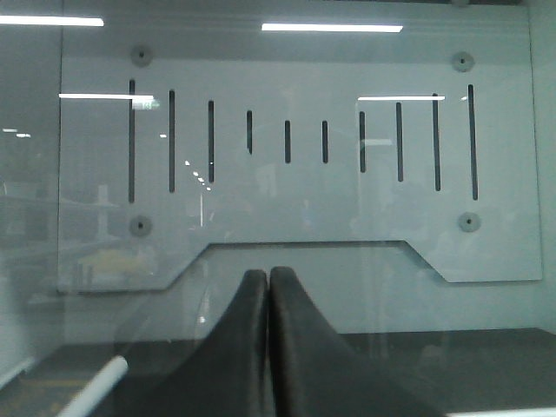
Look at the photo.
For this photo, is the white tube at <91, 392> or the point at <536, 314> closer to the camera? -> the white tube at <91, 392>
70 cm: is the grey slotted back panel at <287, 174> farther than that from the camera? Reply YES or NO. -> YES
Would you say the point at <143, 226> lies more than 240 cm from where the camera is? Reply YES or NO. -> NO
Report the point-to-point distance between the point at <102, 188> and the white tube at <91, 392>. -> 52.4 cm
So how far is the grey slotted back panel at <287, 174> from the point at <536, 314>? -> 76.4 cm
